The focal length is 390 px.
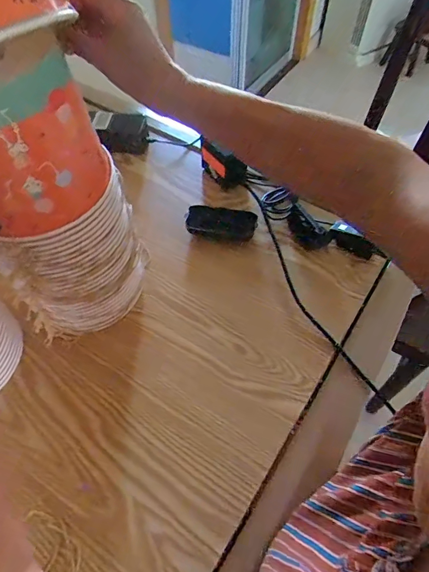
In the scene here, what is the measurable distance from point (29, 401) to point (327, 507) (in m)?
0.362

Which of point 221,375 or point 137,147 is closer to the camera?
point 221,375

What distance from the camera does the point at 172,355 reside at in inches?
20.40

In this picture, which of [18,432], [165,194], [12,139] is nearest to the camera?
[12,139]

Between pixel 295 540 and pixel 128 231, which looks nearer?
pixel 295 540

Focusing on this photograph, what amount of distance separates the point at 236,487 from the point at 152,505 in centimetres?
9.4

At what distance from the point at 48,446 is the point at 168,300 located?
0.775ft

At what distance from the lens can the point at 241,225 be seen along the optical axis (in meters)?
0.620

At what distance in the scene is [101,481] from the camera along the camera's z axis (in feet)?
1.444

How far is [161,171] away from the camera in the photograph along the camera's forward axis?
2.347 ft

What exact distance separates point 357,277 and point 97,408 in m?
0.399

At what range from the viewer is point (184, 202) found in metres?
0.663

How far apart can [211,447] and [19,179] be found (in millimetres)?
347

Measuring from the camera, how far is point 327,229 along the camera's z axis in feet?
1.940

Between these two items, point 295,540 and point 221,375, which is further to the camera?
point 221,375

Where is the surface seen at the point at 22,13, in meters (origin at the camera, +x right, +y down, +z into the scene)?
(-0.129, -0.184, 0.265)

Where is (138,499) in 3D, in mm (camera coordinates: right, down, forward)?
(-83, 235, 432)

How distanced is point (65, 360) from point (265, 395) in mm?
262

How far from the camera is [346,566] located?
0.976 ft

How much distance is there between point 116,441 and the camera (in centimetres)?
46.5

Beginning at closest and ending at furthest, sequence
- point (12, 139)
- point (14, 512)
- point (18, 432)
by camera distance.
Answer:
point (12, 139)
point (14, 512)
point (18, 432)

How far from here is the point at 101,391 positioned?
493mm

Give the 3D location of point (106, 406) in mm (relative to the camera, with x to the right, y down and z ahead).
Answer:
(-133, 149, 484)
